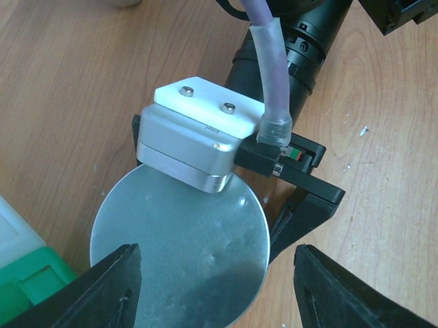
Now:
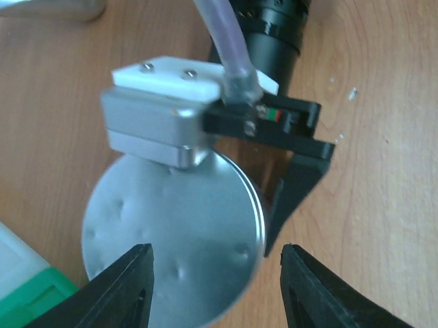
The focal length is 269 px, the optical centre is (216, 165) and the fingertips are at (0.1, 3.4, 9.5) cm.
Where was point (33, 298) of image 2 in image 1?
[26, 276]
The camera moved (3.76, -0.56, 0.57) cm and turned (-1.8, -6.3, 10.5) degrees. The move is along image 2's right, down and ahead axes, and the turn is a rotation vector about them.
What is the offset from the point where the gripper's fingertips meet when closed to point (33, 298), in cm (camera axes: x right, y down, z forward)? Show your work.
Match in image 1: (26, 276)
Lens distortion: small
With the camera's turn undone = (26, 276) rotated by (1.8, 6.3, -10.5) degrees = (90, 287)
Disparity in x = 90 - 33 = 57 px
Pixels from centre = 90 - 216 = -126 px
Depth = (focal length * move right - pixels from centre * move ahead) / disparity = (269 * 3.76 - (-126) * 0.57) / 57 = (1011.44 - (-71.82)) / 57 = 1083.26 / 57 = 19.0 cm
Right of the camera: about -13.2 cm
Down from the camera: about 9.6 cm
From the fingertips = (right, down, depth) - fingertips = (-13.2, 9.6, 19.0) - (0.1, 3.4, 9.5) = (-13.3, 6.2, 9.5) cm
Between the fingers? no
